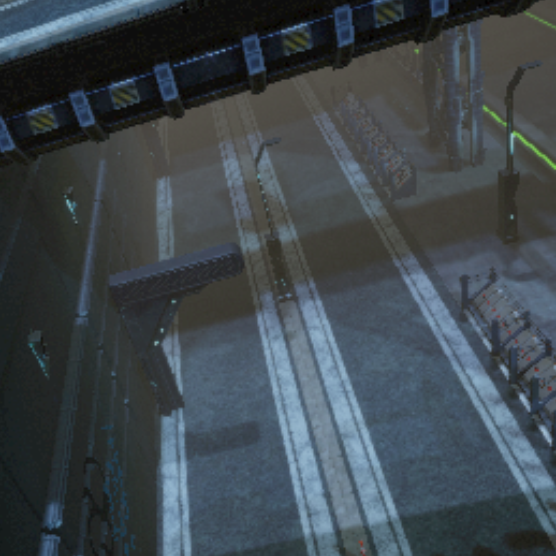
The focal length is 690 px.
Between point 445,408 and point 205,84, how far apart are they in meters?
11.5

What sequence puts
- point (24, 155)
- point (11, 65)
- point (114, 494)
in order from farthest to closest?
point (114, 494)
point (24, 155)
point (11, 65)

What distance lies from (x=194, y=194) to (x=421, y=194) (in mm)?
10687

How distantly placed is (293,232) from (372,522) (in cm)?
1423

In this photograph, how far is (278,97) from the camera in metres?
41.3

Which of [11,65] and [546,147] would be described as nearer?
[11,65]

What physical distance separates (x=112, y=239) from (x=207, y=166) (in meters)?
16.1

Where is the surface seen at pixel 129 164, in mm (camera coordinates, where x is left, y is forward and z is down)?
(6041, 27488, -4479)

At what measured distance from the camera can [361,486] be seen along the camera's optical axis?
17107mm

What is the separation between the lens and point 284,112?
128ft

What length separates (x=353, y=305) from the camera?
23320 mm

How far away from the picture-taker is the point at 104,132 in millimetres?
11092

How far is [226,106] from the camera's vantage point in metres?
42.2

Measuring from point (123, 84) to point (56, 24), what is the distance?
4.07 ft

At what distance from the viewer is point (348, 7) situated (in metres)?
10.4

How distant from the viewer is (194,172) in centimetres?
3527

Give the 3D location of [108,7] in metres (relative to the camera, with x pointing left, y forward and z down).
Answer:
(2.46, 9.94, -3.80)

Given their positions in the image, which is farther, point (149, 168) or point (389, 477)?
point (149, 168)

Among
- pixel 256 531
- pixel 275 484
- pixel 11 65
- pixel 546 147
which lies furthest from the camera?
pixel 546 147

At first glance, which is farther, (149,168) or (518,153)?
(149,168)

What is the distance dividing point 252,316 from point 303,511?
8.63 metres

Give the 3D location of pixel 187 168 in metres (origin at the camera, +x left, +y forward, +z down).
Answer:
(4.84, 35.91, -5.54)

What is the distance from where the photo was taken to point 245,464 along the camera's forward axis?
1832 centimetres
